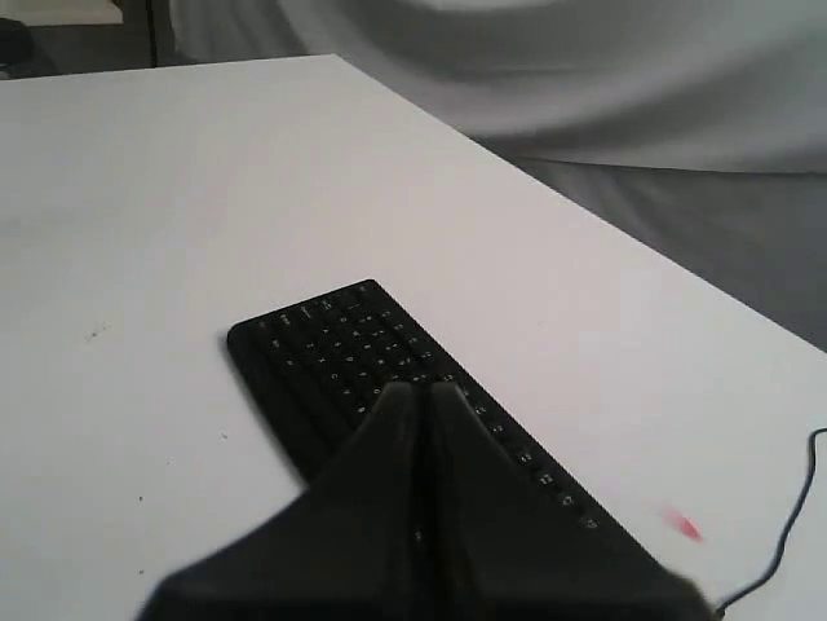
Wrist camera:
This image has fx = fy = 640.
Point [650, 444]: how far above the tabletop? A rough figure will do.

0 centimetres

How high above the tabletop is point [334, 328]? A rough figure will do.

2 centimetres

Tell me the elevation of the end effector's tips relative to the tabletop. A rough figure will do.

26 centimetres

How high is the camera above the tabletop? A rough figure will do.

35 centimetres

